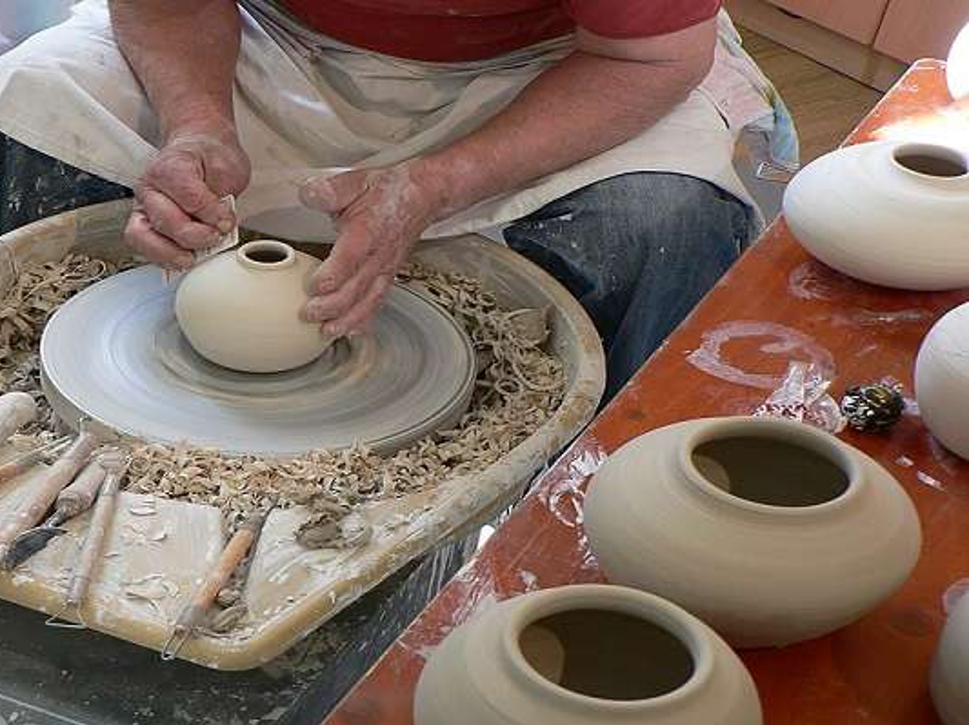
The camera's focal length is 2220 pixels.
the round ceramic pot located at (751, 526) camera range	1184 millimetres.
